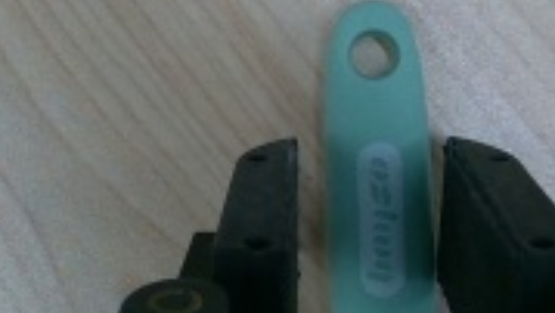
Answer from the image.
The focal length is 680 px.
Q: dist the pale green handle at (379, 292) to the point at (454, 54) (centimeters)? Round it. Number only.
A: 4
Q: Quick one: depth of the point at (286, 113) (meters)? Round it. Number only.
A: 0.11
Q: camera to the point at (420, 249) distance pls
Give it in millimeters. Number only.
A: 92
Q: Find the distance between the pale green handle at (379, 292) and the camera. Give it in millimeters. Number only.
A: 92
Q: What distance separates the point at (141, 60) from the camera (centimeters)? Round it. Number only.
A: 11
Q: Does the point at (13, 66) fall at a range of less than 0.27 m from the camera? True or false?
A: true
